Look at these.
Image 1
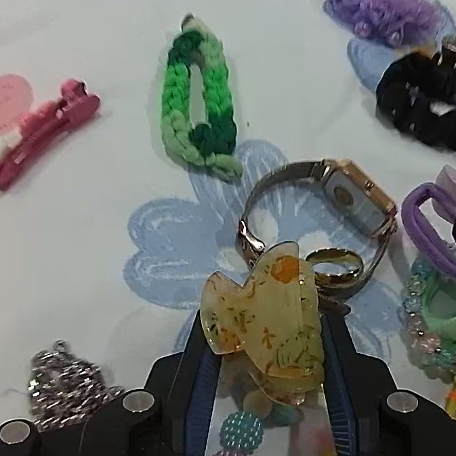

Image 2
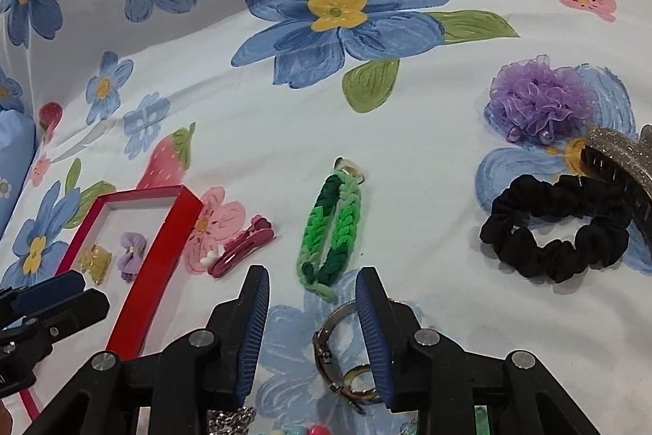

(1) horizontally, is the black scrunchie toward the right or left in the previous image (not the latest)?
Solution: right
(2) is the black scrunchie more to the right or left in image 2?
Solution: right
